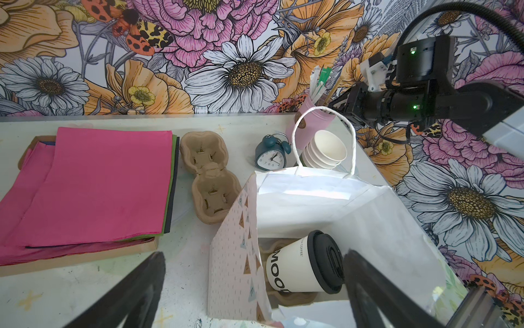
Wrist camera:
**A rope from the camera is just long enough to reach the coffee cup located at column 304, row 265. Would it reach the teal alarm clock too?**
No.

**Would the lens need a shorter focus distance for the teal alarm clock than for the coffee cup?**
No.

